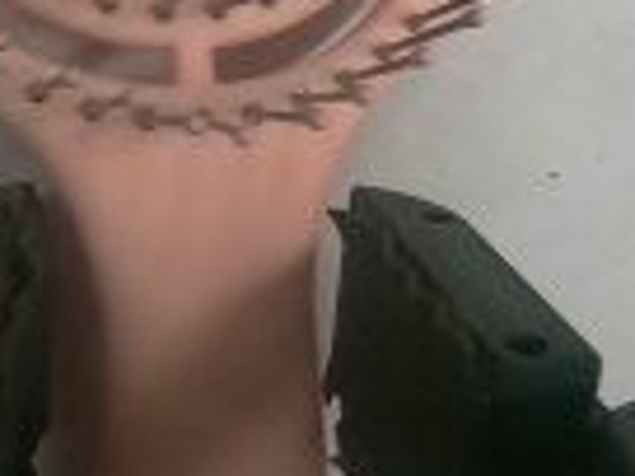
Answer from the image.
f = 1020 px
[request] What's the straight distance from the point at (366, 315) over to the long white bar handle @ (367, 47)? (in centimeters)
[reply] I can't see the long white bar handle here.
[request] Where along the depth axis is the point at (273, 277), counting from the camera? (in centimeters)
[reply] It's roughly 9.0 centimetres from the lens.
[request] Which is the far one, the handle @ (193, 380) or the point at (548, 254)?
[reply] The point at (548, 254) is the farther one.
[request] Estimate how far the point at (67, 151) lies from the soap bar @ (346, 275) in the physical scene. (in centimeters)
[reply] I can't tell, because I don't see any soap bar.
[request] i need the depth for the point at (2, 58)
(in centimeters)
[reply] The camera is 8.1 centimetres from the point at (2, 58).
